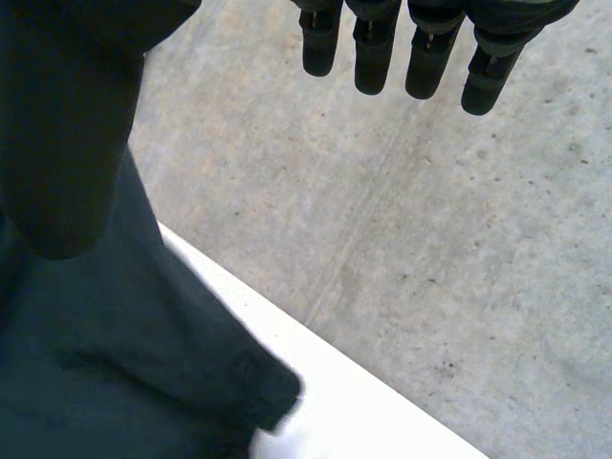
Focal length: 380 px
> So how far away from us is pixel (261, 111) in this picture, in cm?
66.6 cm
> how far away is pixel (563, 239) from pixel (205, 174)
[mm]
582 mm
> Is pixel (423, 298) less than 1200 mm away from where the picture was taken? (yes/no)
yes
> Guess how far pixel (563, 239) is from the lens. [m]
0.468 m
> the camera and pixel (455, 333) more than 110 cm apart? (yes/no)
no
